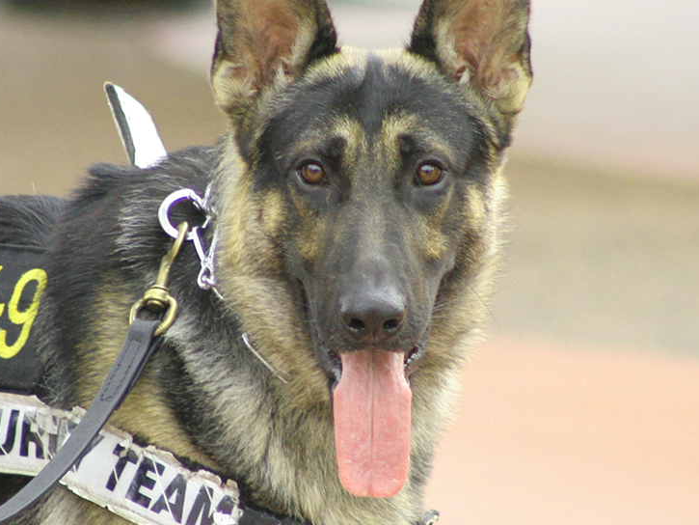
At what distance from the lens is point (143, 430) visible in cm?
526

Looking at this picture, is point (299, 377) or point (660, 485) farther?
point (660, 485)

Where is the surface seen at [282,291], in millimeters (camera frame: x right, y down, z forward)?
(-116, 51, 5414)

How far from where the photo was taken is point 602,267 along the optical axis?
1479 cm

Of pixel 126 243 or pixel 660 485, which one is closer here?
pixel 126 243

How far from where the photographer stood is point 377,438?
5140 mm

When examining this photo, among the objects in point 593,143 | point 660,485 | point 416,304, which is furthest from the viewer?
point 593,143

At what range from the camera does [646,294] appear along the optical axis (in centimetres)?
1394

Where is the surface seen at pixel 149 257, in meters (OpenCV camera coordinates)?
(-0.35, -0.01, 5.45)

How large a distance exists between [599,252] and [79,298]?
33.0 ft

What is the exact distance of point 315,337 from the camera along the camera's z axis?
525 cm

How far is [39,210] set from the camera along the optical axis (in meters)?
5.81

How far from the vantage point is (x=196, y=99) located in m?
20.6

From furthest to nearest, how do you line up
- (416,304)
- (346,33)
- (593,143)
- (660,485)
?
(346,33) → (593,143) → (660,485) → (416,304)

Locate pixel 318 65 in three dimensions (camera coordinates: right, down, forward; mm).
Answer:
(-56, -359, 5657)

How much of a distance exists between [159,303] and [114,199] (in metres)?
0.55

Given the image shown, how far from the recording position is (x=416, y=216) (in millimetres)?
5351

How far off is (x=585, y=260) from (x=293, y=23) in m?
9.53

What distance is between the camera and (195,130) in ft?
62.0

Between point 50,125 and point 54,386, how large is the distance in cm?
1509

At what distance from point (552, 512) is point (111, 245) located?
4.08m

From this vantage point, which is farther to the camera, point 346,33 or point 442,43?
point 346,33

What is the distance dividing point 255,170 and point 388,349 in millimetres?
553
